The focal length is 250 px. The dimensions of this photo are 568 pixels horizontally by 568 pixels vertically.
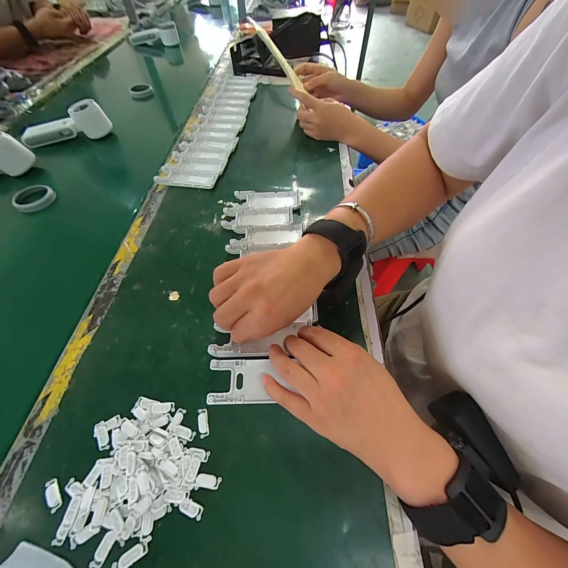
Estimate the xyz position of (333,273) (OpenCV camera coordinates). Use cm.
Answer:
(4.8, -1.0, 23.6)

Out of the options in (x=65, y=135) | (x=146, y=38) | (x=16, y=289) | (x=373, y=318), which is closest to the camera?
(x=373, y=318)

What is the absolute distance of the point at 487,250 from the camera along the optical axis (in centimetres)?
17.3

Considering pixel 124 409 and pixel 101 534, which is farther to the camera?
pixel 124 409

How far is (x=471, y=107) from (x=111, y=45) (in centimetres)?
134.3

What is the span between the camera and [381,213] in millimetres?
251

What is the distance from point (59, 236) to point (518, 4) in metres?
0.814

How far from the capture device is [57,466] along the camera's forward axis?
0.209 metres

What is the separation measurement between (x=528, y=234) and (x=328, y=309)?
0.172 meters

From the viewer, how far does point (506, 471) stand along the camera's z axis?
0.192 m

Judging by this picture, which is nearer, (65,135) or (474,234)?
(474,234)

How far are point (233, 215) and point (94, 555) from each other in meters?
0.370

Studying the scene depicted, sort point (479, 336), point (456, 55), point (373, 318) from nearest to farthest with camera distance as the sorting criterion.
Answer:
point (479, 336) → point (373, 318) → point (456, 55)

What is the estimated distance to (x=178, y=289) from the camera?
0.311 meters

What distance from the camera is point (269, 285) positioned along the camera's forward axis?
20.8cm

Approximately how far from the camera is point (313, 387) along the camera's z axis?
0.620 feet

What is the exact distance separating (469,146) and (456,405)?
224mm

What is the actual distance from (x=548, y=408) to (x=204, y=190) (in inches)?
18.01

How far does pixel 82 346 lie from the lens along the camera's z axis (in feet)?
0.896

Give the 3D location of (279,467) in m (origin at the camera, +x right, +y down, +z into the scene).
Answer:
(-0.004, 0.153, 0.205)

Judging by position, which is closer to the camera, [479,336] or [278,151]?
[479,336]

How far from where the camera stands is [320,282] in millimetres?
230

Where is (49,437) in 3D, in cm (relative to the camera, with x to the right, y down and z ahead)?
(-21.2, 13.9, 22.2)
